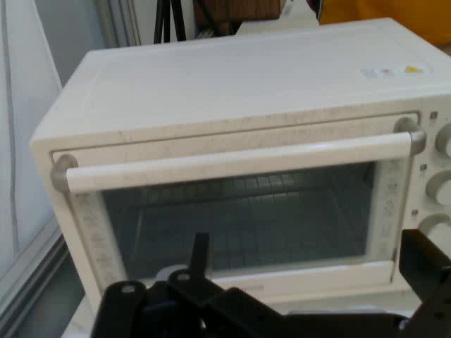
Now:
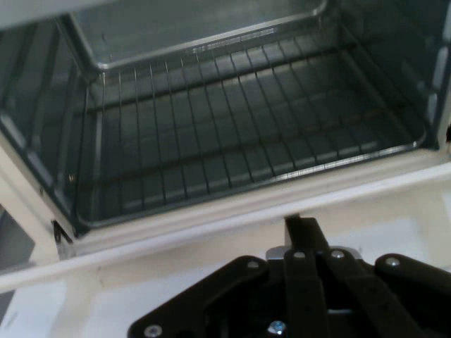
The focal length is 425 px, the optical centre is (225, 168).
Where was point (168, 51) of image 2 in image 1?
hidden
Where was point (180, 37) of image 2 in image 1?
hidden
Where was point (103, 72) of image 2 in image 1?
hidden
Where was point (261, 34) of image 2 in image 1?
hidden
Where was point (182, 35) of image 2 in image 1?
hidden
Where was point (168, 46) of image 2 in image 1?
hidden
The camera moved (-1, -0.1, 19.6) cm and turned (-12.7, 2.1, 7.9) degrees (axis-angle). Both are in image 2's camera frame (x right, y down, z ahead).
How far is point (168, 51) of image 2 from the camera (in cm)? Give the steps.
Match in image 1: hidden, so can't triangulate
Depth: about 64.7 cm
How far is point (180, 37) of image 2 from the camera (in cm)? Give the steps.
Match in image 1: hidden, so can't triangulate
Depth: about 63.8 cm
